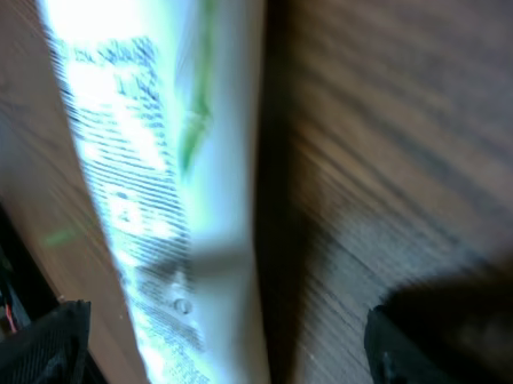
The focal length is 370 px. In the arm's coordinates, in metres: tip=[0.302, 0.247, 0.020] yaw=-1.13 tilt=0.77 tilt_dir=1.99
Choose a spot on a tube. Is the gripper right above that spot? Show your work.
Tube: pixel (156, 41)
Going straight down, the gripper lands at: (260, 298)
Gap right in the picture ≈ -0.015 m
Gap up in the picture ≈ 0.067 m
Picture right, in the arm's axes = (cos(yaw), sin(yaw)) = (cos(-1.13), sin(-1.13)) = (0.427, -0.904)
Picture up, in the arm's axes = (-sin(yaw), cos(yaw)) = (0.904, 0.427)
Move = gap right × picture right + gap up × picture up = -0.015 × (0.427, -0.904) + 0.067 × (0.904, 0.427) = (0.054, 0.042) m
New position = tip + move = (0.302, 0.247) + (0.054, 0.042) = (0.356, 0.289) m
Length of the move = √(0.054² + 0.042²) = 0.068 m
Lined up (within 0.02 m)? 0.068 ≥ 0.02, so no
